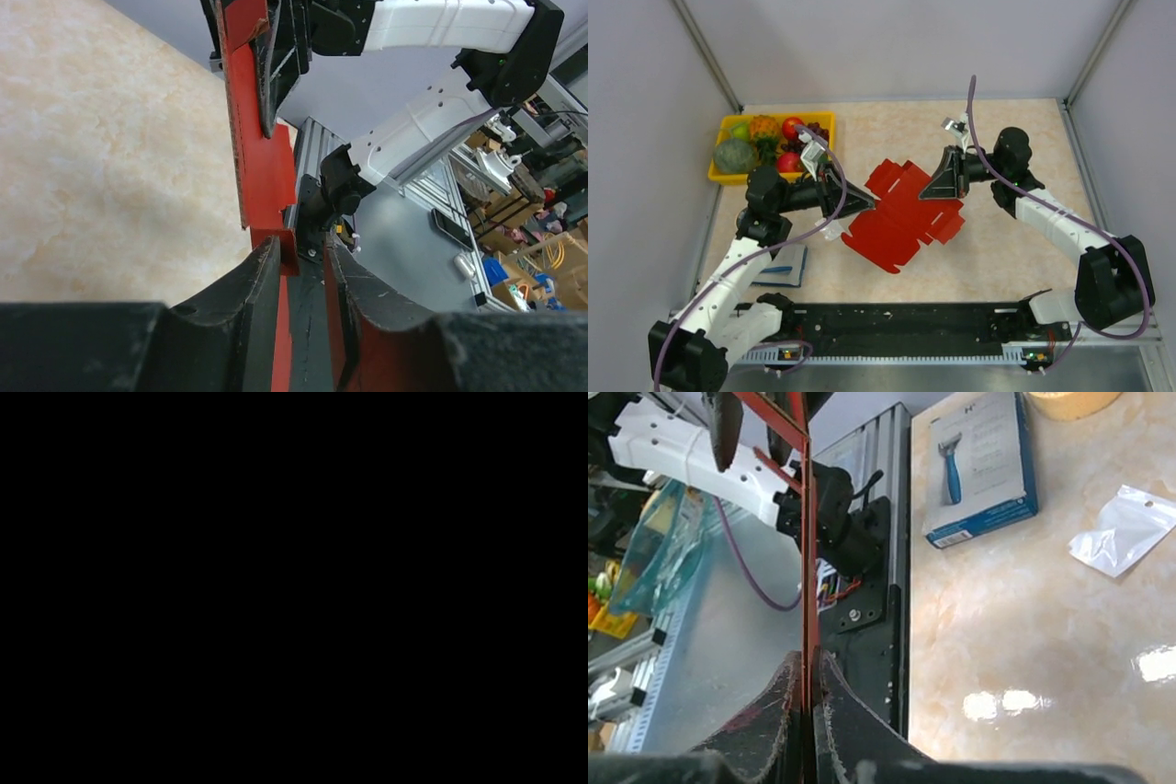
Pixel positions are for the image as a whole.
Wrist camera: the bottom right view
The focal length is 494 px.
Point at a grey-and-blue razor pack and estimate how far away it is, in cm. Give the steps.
Pixel: (980, 464)
Endpoints: (929, 469), (1033, 456)
Size in pixels = √((1033 − 929)² + (469 − 456)²) = 105 px
True size ≈ 11.9 cm
Depth = focal length × true size ÷ size in pixels = 494 × 11.9 ÷ 105 = 56.0 cm
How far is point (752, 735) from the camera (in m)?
0.084
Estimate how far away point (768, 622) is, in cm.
70.8
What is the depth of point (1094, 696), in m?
0.360
